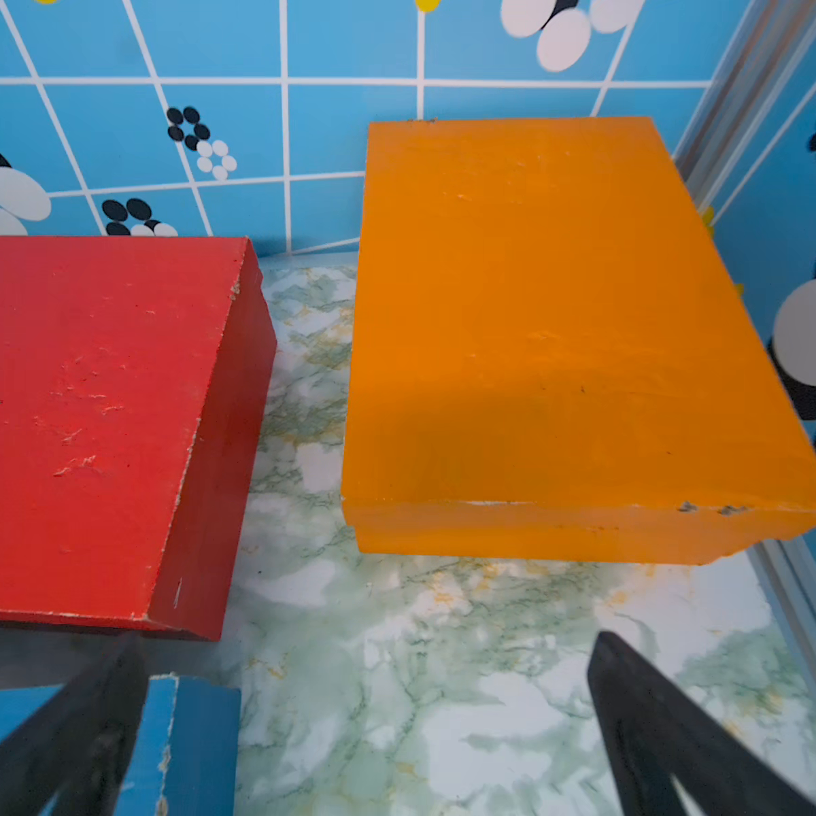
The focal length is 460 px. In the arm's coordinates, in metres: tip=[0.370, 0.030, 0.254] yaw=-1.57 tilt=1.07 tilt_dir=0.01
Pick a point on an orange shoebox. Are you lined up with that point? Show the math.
Orange shoebox: at (572, 420)
Spot straight below the gripper: (365, 713)
Offset right in the picture ≈ 0.117 m
Offset up in the picture ≈ 0.126 m
Picture right, in the arm's axes = (cos(yaw), sin(yaw)) = (cos(-1.57), sin(-1.57)) = (0.001, -1.000)
Picture up, in the arm's axes = (-sin(yaw), cos(yaw)) = (1.000, 0.001)
Move = offset right · picture right + offset up · picture up = 0.117 · (0.001, -1.000) + 0.126 · (1.000, 0.001) = (0.126, -0.117) m
Goal = tip + move = (0.370, 0.030) + (0.126, -0.117) = (0.496, -0.087) m
Length of the move = √(0.126² + (-0.117)²) = 0.172 m
Lined up (within 0.02 m)? 0.172 ≥ 0.02, so no
